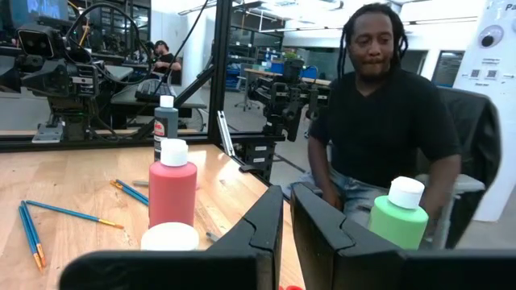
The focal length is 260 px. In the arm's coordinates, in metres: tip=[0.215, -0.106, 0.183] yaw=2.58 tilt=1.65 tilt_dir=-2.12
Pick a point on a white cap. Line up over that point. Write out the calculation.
White cap: pixel (407, 188)
Where the gripper would land: below the picture
Error right in the picture ≈ 0.133 m
Error up in the picture ≈ 0.124 m
Picture right, in the arm's axes = (cos(yaw), sin(yaw)) = (cos(2.58), sin(2.58)) = (-0.846, 0.533)
Picture up, in the arm's axes = (-sin(yaw), cos(yaw)) = (-0.533, -0.846)
Move = error right × picture right + error up × picture up = 0.133 × (-0.846, 0.533) + 0.124 × (-0.533, -0.846) = (-0.179, -0.034) m
New position = tip + move = (0.215, -0.106) + (-0.179, -0.034) = (0.036, -0.140) m
Distance to move = √((-0.179)² + (-0.034)²) = 0.182 m
Lined up before the move (within 0.02 m)? 0.182 ≥ 0.02, so no
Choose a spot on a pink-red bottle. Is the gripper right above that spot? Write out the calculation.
Pink-red bottle: pixel (172, 172)
Where the gripper would land: below the picture
Error right in the picture ≈ -0.092 m
Error up in the picture ≈ 0.145 m
Picture right, in the arm's axes = (cos(yaw), sin(yaw)) = (cos(2.58), sin(2.58)) = (-0.846, 0.533)
Picture up, in the arm's axes = (-sin(yaw), cos(yaw)) = (-0.533, -0.846)
Move = error right × picture right + error up × picture up = -0.092 × (-0.846, 0.533) + 0.145 × (-0.533, -0.846) = (0.001, -0.172) m
New position = tip + move = (0.215, -0.106) + (0.001, -0.172) = (0.216, -0.278) m
Distance to move = √(0.001² + (-0.172)²) = 0.172 m
Lined up (within 0.02 m)? 0.172 ≥ 0.02, so no
